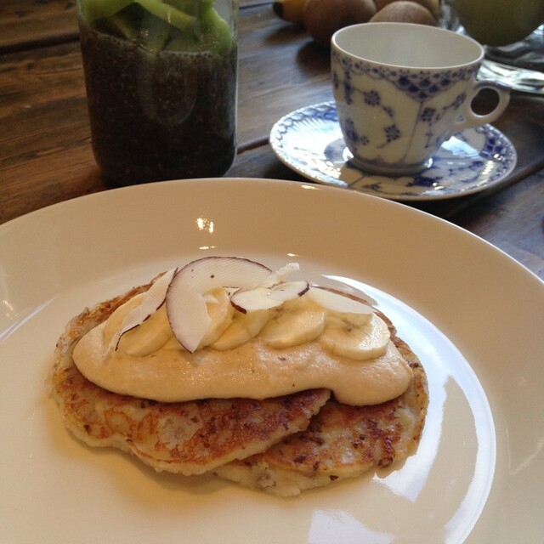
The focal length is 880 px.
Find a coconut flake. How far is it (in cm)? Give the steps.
Location: (201, 284)
Opposite edges: (170, 325), (246, 258)
Span in the image = sqrt((246 - 170)^2 + (325 - 258)^2) = 101 px
Real span ≈ 4.0 cm
Depth = focal length * real span / span in the image = 880 * 4.0 / 101 = 34.9 cm
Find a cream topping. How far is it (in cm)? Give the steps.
Location: (246, 344)
Opposite edges: (78, 344), (397, 349)
Span in the image = sqrt((397 - 78)^2 + (349 - 344)^2) = 319 px
Real span ≈ 12.4 cm
Depth = focal length * real span / span in the image = 880 * 12.4 / 319 = 34.2 cm
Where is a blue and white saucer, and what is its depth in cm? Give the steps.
Location: (435, 182)
Opposite edges: (270, 144), (510, 172)
Span in the image = sqrt((510 - 270)^2 + (172 - 144)^2) = 242 px
Real span ≈ 13.9 cm
Depth = focal length * real span / span in the image = 880 * 13.9 / 242 = 50.5 cm
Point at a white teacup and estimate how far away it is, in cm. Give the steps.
Location: (405, 93)
Opposite edges: (337, 106), (506, 87)
Span in the image = sqrt((506 - 337)^2 + (106 - 87)^2) = 170 px
Real span ≈ 9.3 cm
Depth = focal length * real span / span in the image = 880 * 9.3 / 170 = 48.1 cm
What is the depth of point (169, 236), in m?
0.421
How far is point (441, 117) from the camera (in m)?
0.472
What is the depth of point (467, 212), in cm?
48.1
